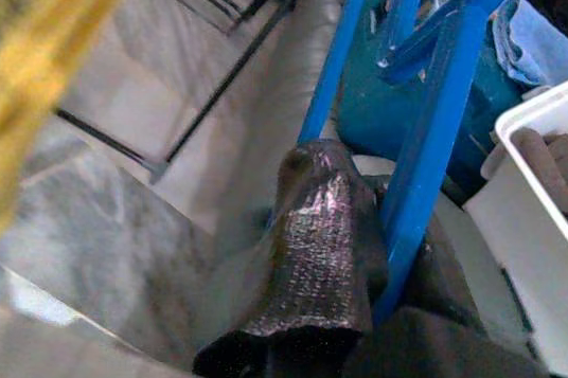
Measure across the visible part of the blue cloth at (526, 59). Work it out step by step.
Actual size ≈ 9.4 cm
Edges: (511, 78), (555, 27)
Size in pixels = sqrt((555 - 511)^2 + (78 - 27)^2) = 67 px
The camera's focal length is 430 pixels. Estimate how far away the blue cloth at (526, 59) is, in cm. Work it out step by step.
Depth = focal length * actual size / size in pixels = 430 * 9.4 / 67 = 60.3 cm
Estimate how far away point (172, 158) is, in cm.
85.8
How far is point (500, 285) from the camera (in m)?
0.445
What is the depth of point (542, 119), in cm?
49.9
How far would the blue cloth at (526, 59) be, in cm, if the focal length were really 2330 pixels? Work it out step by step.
Depth = focal length * actual size / size in pixels = 2330 * 9.4 / 67 = 326.9 cm
